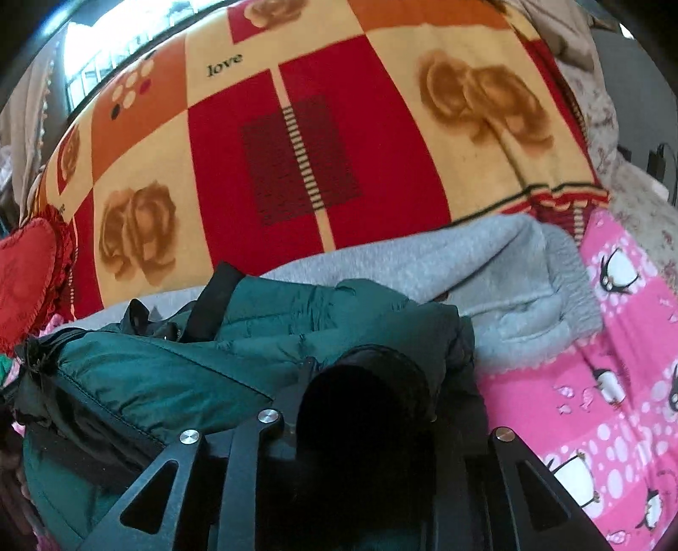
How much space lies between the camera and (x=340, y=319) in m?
0.187

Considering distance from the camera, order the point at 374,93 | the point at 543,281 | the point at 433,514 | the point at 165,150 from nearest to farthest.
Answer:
the point at 433,514
the point at 543,281
the point at 374,93
the point at 165,150

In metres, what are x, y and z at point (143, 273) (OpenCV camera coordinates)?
(-0.288, -0.040, 0.299)

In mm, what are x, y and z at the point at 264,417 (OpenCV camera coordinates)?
(-26, 39, 78)

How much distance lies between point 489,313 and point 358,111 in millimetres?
253

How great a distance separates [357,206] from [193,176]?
21.5cm

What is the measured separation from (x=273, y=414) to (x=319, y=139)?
280mm

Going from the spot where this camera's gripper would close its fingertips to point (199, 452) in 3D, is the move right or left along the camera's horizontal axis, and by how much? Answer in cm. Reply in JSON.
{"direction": "left", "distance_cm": 4.4}

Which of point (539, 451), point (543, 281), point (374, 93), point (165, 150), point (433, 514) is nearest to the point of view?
point (433, 514)

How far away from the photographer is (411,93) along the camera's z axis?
22.7 centimetres

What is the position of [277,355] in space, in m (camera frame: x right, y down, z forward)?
(-0.045, 0.039, 0.176)

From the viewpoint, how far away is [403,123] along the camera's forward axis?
238mm

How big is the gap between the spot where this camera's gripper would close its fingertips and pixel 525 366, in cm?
15.2

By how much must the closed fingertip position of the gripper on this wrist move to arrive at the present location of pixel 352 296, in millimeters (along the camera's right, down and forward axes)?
(7, -39, 65)

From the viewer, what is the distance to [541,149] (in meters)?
0.205

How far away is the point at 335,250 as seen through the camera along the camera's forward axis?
27.6 centimetres

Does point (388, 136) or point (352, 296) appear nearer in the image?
point (352, 296)

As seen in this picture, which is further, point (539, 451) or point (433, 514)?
point (539, 451)

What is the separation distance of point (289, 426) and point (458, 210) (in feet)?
0.869

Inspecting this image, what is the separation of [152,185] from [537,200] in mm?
495

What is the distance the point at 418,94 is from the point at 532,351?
296 mm

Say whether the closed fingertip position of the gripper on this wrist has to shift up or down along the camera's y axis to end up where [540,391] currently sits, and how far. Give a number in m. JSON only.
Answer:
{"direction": "down", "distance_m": 0.035}

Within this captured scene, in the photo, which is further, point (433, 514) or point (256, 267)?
point (256, 267)

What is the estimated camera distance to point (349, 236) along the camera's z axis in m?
0.273

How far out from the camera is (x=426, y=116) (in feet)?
0.763

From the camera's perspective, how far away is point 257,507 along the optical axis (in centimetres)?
4.4

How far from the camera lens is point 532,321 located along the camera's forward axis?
173 mm
